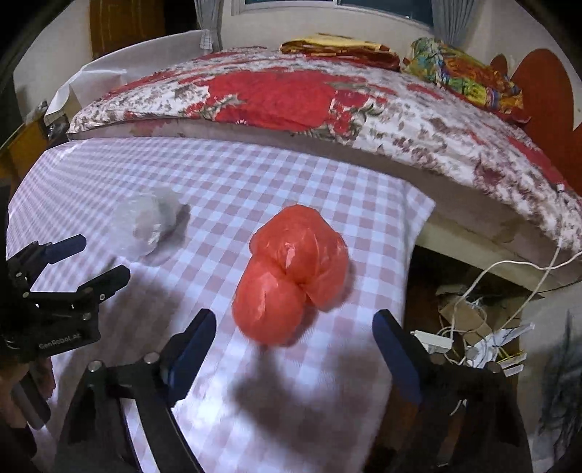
Depth-wise, which is further back, the red plastic bag @ (x=291, y=273) or point (x=438, y=83)?
=> point (x=438, y=83)
Depth-wise, which is further back, point (x=218, y=415) or point (x=407, y=378)?
=> point (x=218, y=415)
Depth-wise, which is further back, point (x=283, y=239) or point (x=394, y=206)?
=> point (x=394, y=206)
I'm checking: point (x=116, y=265) further than 0.1 m from the camera?
=> Yep
Along the viewing direction, how far away is point (x=204, y=273) (m)? Number only.
=> 0.196
So how far is point (x=116, y=265) from the red plastic bag @ (x=291, y=273) (m)? Number only.
=> 0.209
